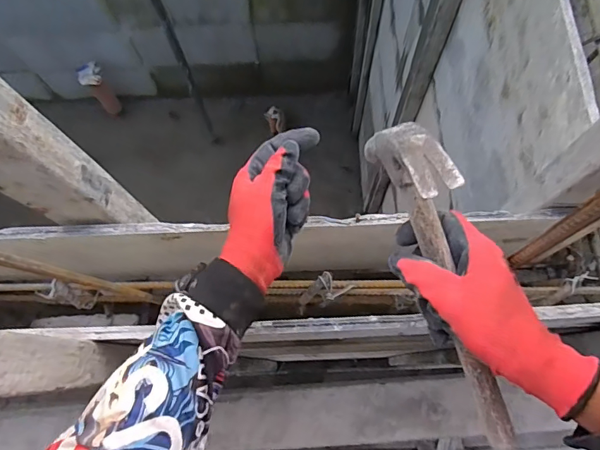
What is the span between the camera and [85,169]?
18.03 inches

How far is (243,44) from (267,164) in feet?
7.358

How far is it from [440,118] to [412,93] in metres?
0.187

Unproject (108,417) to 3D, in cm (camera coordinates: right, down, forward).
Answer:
(-14.0, 14.1, 33.8)

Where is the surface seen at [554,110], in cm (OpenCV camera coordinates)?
(35.3, -15.9, 61.0)

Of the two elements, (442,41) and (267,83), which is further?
(267,83)

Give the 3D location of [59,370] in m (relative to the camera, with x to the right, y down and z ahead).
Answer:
(-0.215, 0.129, 0.411)

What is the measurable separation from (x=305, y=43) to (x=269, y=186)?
226.9 cm

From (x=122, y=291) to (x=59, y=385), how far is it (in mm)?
120

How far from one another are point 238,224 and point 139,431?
0.182m

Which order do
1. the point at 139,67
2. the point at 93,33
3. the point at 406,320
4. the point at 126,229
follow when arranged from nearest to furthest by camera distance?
1. the point at 406,320
2. the point at 126,229
3. the point at 93,33
4. the point at 139,67

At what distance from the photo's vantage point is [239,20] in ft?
7.499

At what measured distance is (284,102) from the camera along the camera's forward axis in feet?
9.302

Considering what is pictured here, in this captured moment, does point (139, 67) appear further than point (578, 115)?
Yes

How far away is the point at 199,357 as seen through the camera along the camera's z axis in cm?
37.6

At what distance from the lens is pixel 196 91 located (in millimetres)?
2608

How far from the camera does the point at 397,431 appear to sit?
2.123ft

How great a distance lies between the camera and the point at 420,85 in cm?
120.0

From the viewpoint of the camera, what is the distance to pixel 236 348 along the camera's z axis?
401 millimetres

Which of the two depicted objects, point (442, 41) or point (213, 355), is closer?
point (213, 355)

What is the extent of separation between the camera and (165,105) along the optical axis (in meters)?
2.765

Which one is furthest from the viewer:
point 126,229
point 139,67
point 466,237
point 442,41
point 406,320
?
point 139,67

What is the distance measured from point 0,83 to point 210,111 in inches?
99.19
